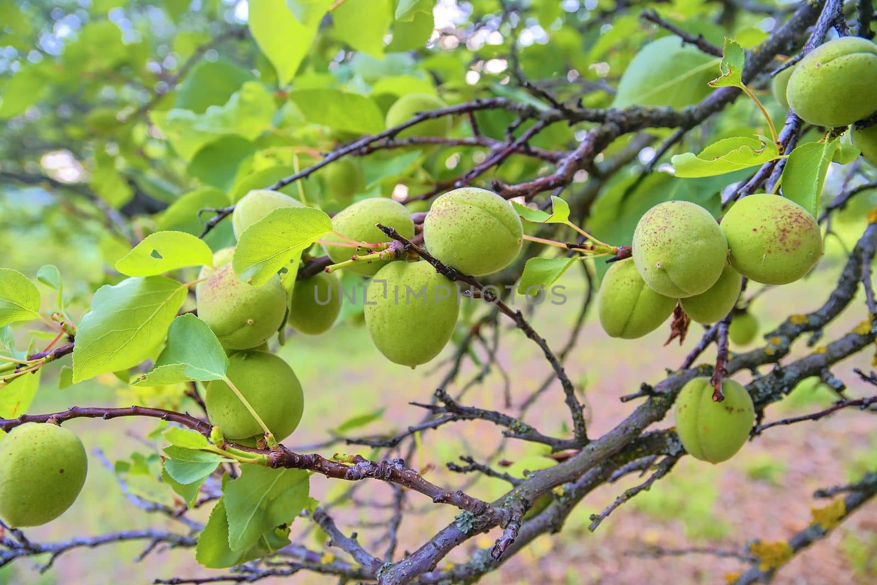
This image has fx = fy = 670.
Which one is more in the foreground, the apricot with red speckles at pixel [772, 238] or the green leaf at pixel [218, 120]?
The apricot with red speckles.
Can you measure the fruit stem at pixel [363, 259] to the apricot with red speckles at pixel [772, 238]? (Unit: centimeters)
Best guess: 15.0 cm.
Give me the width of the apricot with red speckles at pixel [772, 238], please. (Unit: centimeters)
roughly 3.7 cm
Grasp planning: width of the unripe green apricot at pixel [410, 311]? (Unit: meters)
Something like 0.037 m.
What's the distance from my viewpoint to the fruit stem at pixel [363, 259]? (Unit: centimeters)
That's 25.9 cm.
